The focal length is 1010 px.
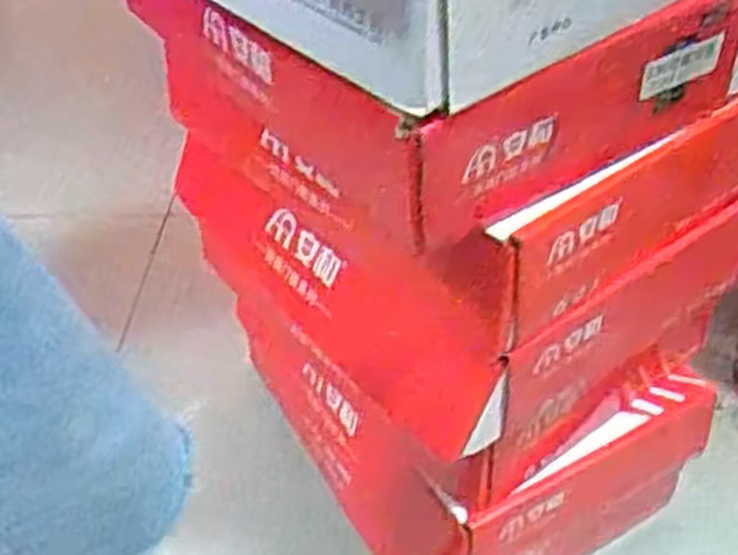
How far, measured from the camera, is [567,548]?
54.9cm

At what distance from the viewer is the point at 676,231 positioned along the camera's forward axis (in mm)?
425

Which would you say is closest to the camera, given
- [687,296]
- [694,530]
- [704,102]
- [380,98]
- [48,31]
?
[380,98]

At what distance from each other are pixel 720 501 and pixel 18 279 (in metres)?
0.42

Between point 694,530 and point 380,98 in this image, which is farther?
point 694,530

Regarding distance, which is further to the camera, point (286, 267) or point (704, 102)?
point (286, 267)

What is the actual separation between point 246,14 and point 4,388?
6.17 inches

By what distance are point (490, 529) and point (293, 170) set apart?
0.625ft

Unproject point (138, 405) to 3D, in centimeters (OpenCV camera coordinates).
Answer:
(-9.2, 5.1, 40.3)

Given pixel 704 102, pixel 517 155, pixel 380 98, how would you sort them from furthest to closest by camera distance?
pixel 704 102, pixel 517 155, pixel 380 98

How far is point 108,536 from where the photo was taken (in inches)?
15.70

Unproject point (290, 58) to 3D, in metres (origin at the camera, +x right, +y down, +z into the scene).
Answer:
(-0.029, -0.079, 0.365)

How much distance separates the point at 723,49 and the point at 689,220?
0.254ft

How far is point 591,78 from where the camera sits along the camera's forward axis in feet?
1.13

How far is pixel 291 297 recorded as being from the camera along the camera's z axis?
1.599 ft

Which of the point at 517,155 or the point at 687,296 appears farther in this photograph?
the point at 687,296

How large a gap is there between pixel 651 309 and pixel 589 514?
0.14 metres

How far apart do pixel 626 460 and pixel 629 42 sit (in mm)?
238

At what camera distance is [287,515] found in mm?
603

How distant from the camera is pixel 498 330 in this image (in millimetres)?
383

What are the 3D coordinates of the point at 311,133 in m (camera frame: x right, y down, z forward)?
(-0.023, -0.057, 0.398)

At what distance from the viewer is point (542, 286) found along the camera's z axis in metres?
0.38

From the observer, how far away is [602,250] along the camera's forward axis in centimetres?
39.0
